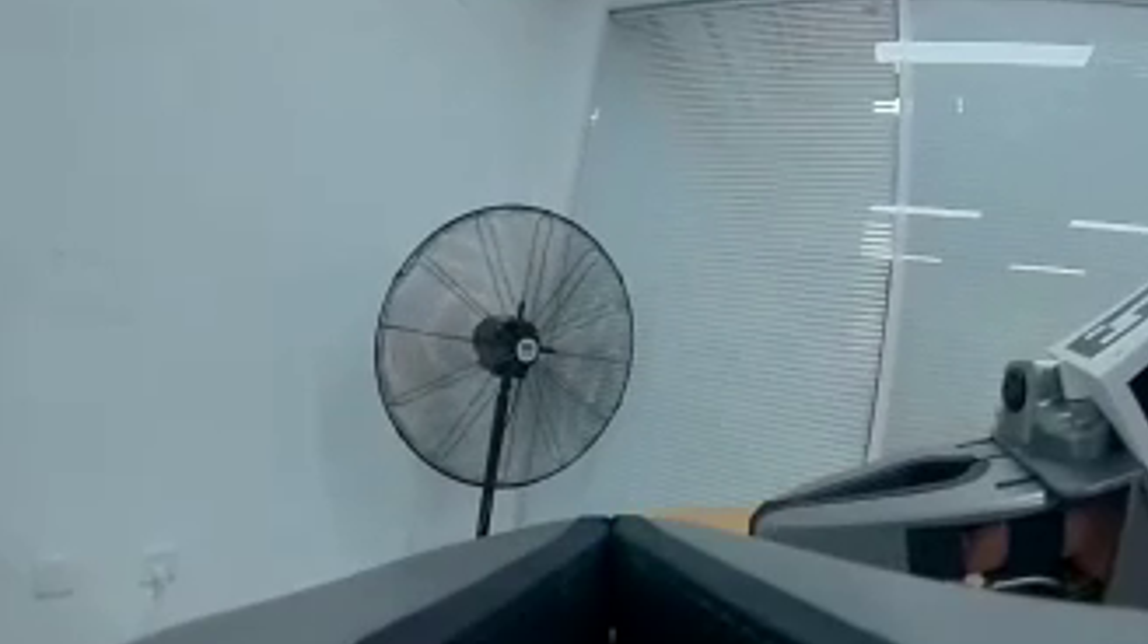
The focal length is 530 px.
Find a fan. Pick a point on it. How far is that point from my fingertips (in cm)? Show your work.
Where the fingertips would meet: at (648, 511), depth ≈ 11.0 cm
Fan: at (505, 330), depth ≈ 151.7 cm
Forward = object depth - fingertip depth = 151.7 - 11.0 = 140.7 cm
Right of the fingertips ≈ -31.9 cm
Down from the fingertips ≈ 12.9 cm
Distance = sqrt(forward^2 + right^2 + down^2) = sqrt(140.7^2 + (-31.9)^2 + 12.9^2) = 144.8 cm
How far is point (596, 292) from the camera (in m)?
1.61
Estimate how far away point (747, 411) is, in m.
1.60
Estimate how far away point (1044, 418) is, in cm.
16.0
